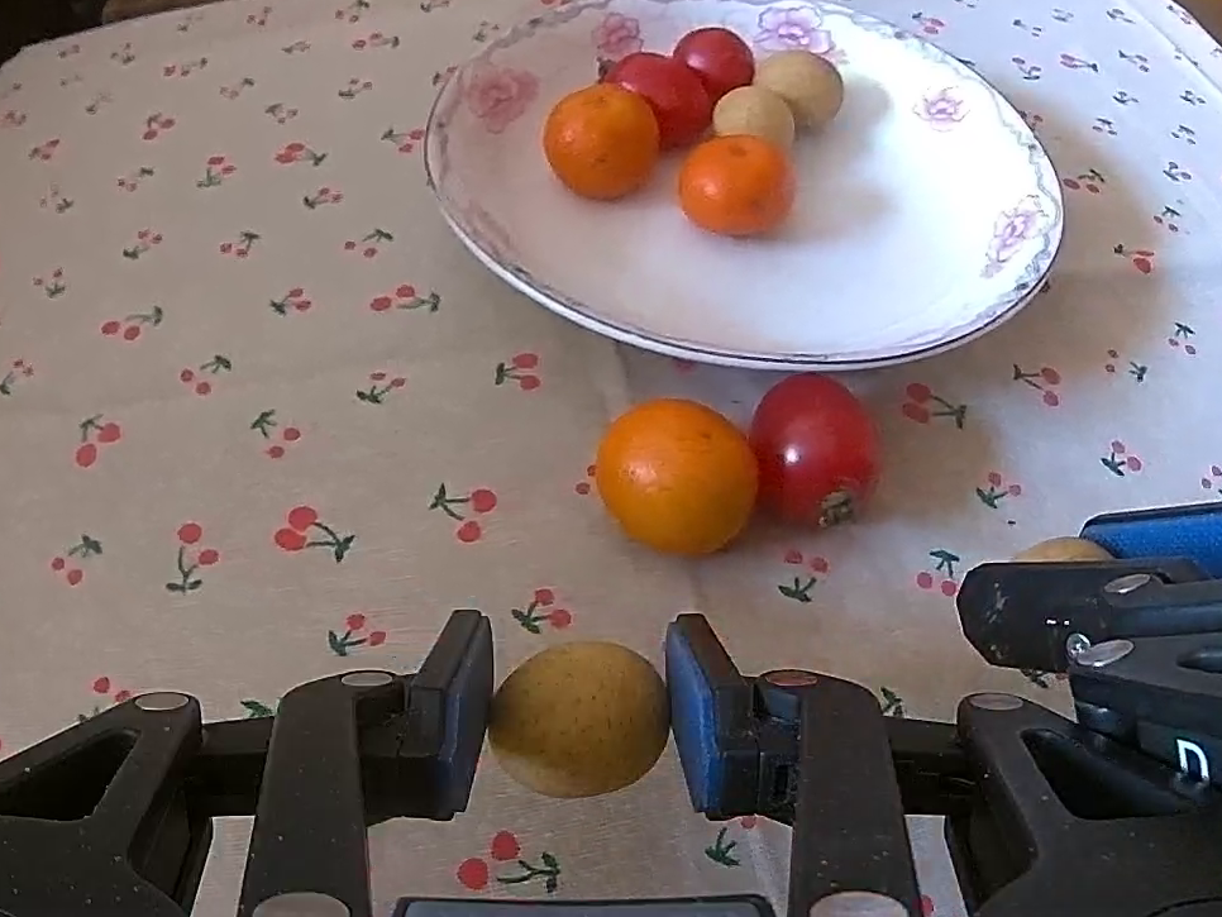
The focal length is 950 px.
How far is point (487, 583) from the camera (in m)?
0.210
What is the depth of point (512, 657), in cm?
19.9
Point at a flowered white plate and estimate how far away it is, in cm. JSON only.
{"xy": [921, 228], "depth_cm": 27.5}
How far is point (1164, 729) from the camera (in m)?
0.080
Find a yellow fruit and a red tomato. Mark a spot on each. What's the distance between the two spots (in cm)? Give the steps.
Yellow fruit: pixel (577, 725), depth ≈ 13.6 cm
Red tomato: pixel (816, 445), depth ≈ 20.4 cm
Offset in the image plane ≈ 6.5 cm
Depth offset = 20.4 − 13.6 = 6.8 cm
Straight-line distance = √(offset in the image plane² + depth offset²) = √(6.5² + 6.8²) = 9.4 cm
